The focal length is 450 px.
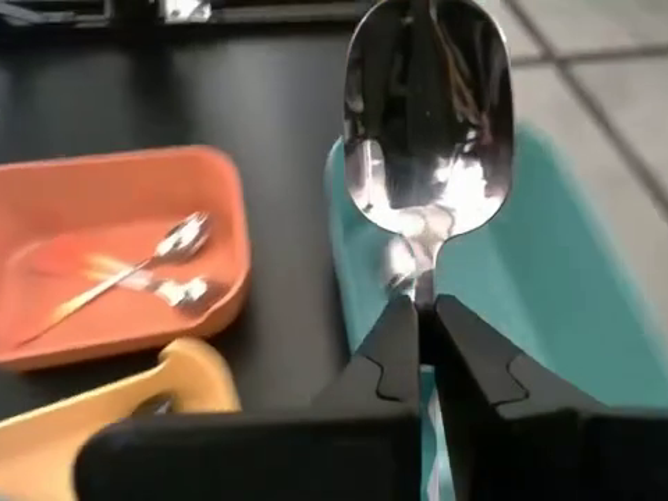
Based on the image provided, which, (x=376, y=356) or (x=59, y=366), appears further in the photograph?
(x=59, y=366)

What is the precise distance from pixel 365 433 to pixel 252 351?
1.156 ft

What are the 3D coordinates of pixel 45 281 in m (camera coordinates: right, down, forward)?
(-0.236, 0.026, 0.391)

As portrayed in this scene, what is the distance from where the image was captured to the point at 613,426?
0.034 metres

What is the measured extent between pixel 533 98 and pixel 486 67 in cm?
204.2

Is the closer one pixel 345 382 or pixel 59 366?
pixel 345 382

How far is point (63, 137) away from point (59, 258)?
5.84 inches

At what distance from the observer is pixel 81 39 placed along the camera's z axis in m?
0.557

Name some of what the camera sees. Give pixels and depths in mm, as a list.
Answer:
- plain silver spoon (427, 125): 97 mm

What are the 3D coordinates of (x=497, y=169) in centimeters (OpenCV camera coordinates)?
(3.6, -1.8, 9.7)

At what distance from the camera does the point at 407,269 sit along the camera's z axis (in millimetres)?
403

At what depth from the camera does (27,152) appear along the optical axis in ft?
1.520

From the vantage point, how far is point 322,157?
0.489 m

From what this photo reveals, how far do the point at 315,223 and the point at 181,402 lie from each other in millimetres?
197

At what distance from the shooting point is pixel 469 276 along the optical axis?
418 mm

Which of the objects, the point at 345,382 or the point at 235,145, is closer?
the point at 345,382

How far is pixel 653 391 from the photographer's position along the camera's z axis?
0.865ft

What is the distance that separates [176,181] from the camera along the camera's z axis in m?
0.402
